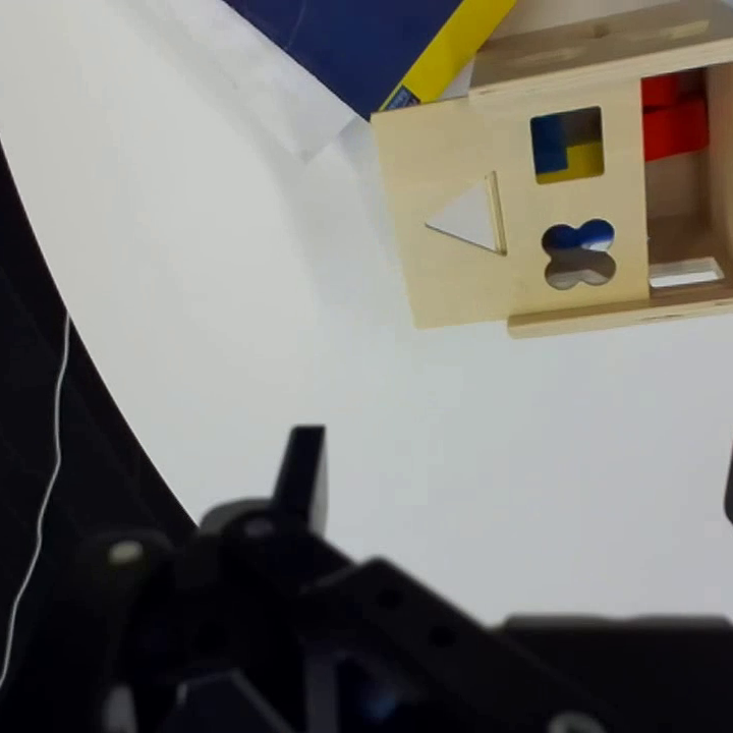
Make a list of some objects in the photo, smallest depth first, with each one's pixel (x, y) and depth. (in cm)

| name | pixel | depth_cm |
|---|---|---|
| blue block | [549, 142] | 39.9 |
| yellow block | [585, 160] | 40.1 |
| blue block | [595, 235] | 42.2 |
| red block | [658, 92] | 44.1 |
| red block | [682, 127] | 44.9 |

